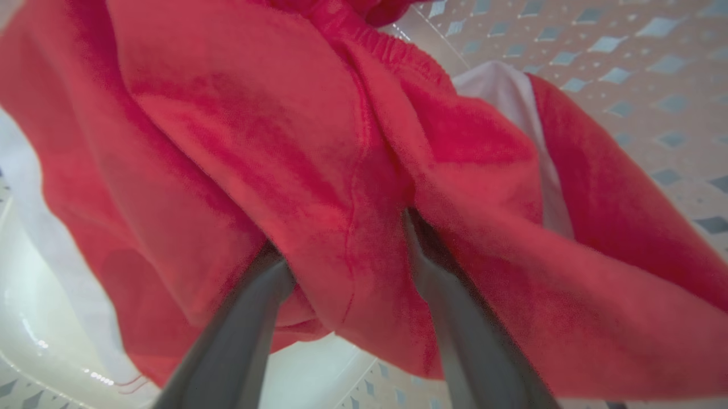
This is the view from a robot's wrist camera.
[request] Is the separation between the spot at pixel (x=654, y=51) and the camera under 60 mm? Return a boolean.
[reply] false
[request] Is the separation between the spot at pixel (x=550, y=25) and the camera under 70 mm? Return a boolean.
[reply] false
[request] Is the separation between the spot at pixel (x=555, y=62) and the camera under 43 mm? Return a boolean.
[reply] false
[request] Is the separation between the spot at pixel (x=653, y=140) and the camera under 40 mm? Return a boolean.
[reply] false
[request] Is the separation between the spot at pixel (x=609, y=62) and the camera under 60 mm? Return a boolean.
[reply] false
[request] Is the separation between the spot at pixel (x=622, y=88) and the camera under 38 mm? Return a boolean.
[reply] false
